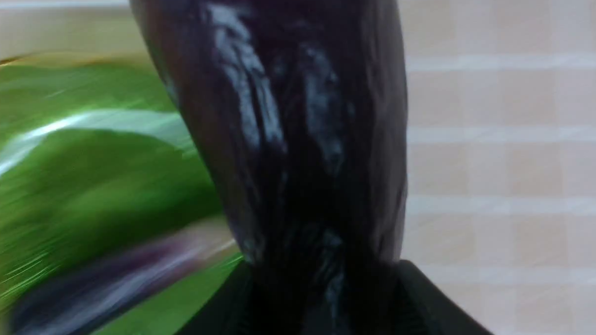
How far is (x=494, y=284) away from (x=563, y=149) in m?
0.078

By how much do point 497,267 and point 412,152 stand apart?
0.253 ft

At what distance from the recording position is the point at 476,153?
0.225 meters

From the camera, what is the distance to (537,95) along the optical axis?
0.222 m

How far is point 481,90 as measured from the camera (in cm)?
22.1

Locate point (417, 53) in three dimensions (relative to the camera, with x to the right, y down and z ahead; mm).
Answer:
(58, -55, 217)

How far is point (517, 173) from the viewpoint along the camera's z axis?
22.7 cm

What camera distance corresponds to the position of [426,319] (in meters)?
0.084

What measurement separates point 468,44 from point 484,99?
2.8 centimetres

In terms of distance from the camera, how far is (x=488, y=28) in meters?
0.217

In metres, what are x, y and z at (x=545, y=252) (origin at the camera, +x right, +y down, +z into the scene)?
(0.130, 0.045, 0.232)

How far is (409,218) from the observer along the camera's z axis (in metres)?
0.229

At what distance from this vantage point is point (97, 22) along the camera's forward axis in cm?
21.5

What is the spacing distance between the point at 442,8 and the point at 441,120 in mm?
54

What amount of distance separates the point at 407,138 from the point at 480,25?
0.064 metres

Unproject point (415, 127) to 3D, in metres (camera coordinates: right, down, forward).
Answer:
(0.059, -0.020, 0.223)

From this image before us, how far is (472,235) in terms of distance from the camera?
0.230 m

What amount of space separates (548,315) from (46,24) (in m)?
0.292
